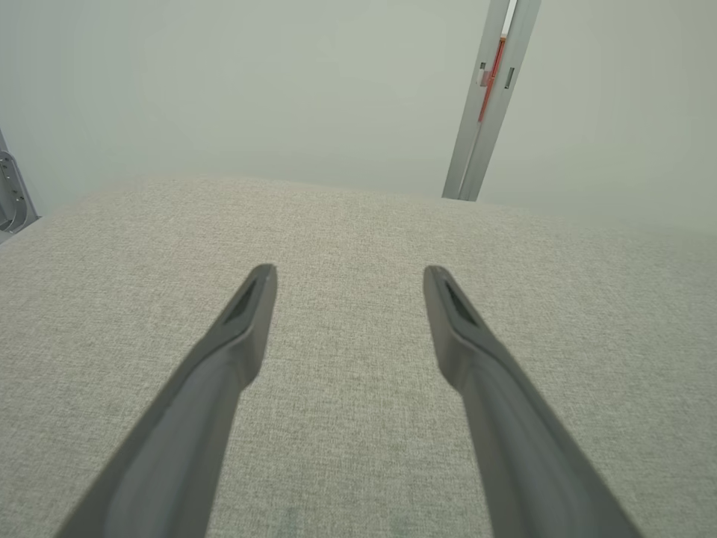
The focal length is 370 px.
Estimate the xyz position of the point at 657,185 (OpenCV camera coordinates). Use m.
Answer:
(0.605, -0.169, 0.741)

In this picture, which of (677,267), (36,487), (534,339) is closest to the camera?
(36,487)

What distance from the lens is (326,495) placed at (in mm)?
171

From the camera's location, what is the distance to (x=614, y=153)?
2.323 ft

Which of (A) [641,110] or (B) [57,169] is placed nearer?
(A) [641,110]

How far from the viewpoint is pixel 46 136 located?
71.6cm

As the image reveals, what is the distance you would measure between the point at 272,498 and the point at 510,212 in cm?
39.9

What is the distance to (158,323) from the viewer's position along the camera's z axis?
0.766 feet

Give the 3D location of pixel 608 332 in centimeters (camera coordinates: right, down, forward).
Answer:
(18.2, 4.6, 27.2)

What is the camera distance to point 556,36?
1.967 ft

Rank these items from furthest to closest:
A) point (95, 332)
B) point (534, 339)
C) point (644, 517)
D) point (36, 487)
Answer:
point (534, 339), point (95, 332), point (644, 517), point (36, 487)

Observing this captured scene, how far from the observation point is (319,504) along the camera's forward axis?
0.168 meters

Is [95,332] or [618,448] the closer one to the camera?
[618,448]

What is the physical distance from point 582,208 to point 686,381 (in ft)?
2.037

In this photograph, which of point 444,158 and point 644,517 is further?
point 444,158

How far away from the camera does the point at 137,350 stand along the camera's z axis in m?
0.216

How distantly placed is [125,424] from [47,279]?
0.522 ft

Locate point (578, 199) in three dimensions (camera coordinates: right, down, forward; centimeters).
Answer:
(45.6, -14.5, 76.6)

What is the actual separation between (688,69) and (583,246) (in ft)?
1.736

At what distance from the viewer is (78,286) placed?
0.255m

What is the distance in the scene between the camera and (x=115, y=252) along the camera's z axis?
0.292 meters

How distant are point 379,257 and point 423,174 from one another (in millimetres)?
480

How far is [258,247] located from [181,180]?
203 mm
